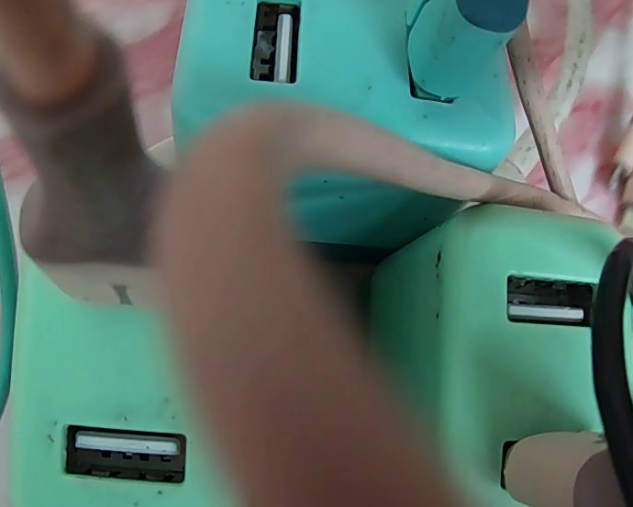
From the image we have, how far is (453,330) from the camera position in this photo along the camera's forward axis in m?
0.065

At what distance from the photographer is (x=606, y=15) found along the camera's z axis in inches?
6.91

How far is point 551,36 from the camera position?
0.168 metres

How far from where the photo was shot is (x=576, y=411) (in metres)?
0.064

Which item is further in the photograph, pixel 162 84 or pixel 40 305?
pixel 162 84

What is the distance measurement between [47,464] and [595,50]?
18.3 centimetres

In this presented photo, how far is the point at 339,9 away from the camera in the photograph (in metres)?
0.069

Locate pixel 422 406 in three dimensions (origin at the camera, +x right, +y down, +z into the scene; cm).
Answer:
(1.2, 1.7, 6.8)

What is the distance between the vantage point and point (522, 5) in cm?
5.6

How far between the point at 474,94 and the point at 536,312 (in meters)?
0.026

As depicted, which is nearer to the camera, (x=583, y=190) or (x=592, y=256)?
(x=592, y=256)

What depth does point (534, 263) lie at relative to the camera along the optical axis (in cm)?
6.6

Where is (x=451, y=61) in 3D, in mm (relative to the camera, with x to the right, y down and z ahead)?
(14, -20, 63)

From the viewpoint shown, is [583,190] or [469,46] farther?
[583,190]

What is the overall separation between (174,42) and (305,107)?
9.8cm

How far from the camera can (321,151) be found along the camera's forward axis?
0.213ft

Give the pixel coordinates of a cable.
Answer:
[364,461]

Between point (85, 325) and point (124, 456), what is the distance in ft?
0.044
